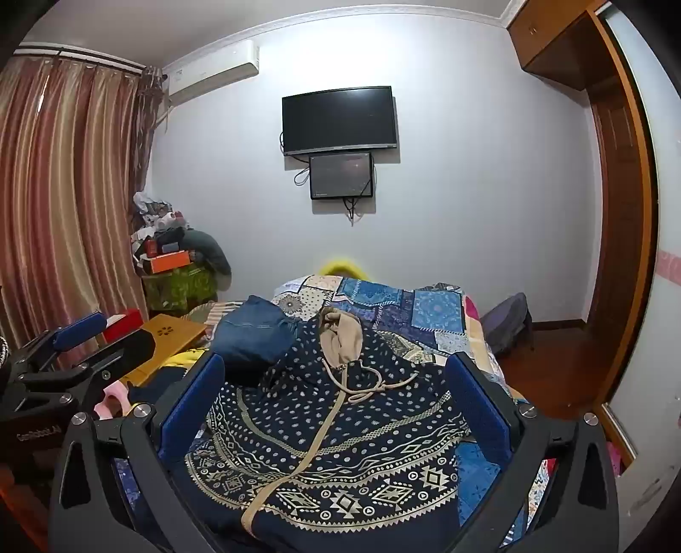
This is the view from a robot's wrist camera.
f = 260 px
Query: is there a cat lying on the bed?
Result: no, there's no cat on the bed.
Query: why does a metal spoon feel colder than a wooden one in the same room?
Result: metal conducts heat away from your hand faster than wood does, so it feels colder.
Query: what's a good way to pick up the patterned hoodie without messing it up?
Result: smooth it flat first, then grip both shoulders and lift evenly so it doesn't bunch up.
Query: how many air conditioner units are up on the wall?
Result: there's just one air conditioner.
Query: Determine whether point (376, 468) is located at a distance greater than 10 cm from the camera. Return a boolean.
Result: true
